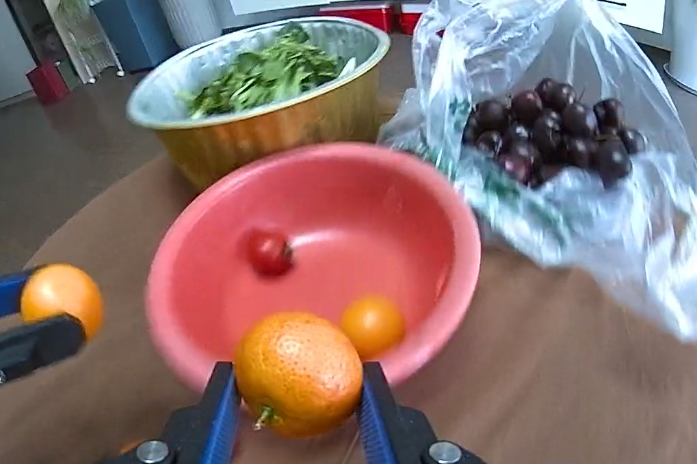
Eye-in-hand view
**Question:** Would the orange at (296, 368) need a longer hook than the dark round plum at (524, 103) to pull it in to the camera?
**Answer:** No.

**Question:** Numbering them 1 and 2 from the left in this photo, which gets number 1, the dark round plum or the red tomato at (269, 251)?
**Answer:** The red tomato.

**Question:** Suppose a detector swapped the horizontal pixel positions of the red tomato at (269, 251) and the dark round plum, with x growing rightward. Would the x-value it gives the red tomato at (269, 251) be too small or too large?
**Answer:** Too large.

